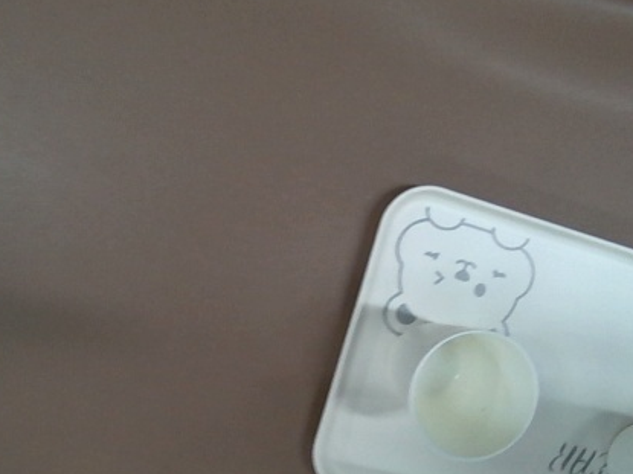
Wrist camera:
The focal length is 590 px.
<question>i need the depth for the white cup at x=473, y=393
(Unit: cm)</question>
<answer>38.9 cm</answer>
